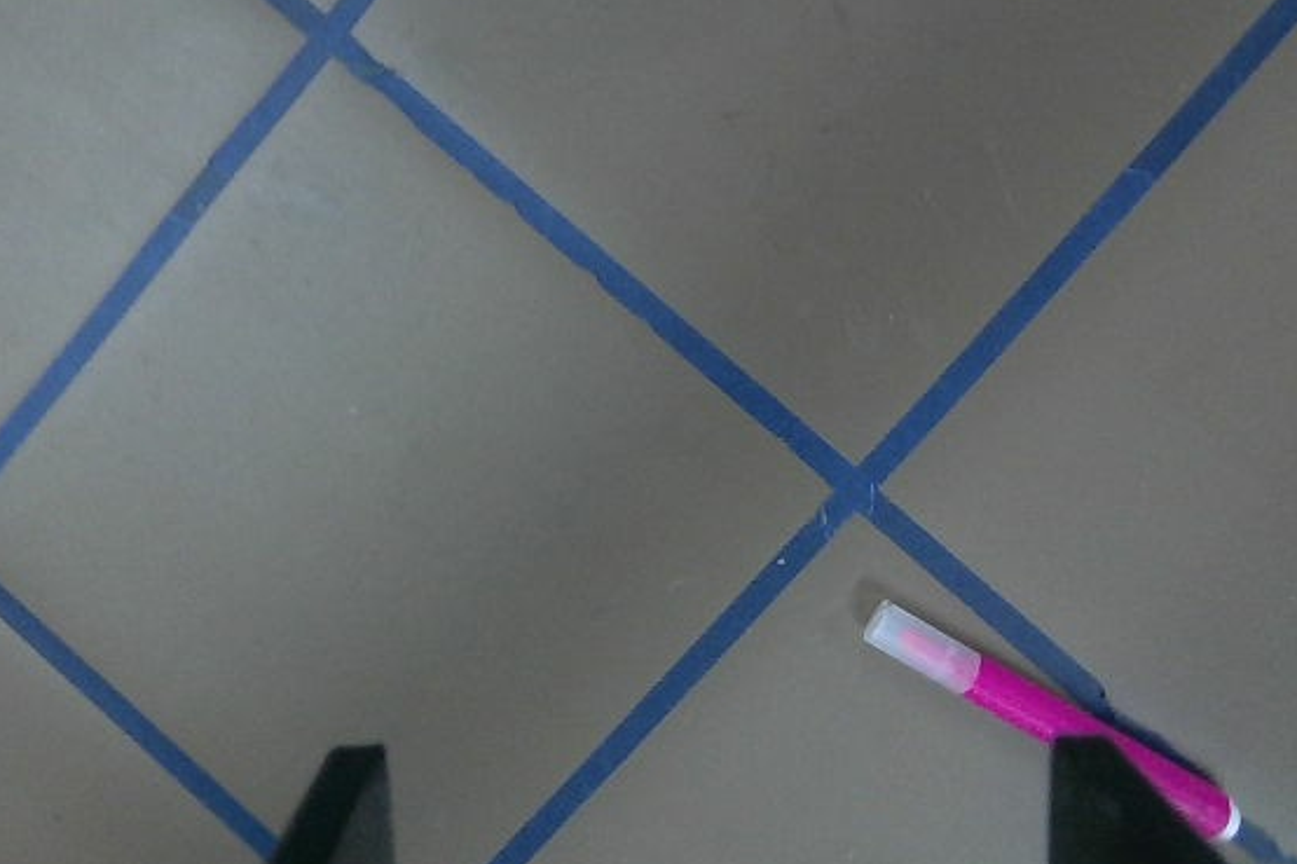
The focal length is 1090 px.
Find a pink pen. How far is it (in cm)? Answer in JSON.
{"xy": [1050, 715], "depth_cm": 35.7}
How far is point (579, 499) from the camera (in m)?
0.380
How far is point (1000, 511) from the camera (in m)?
0.365
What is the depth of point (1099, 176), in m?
0.353
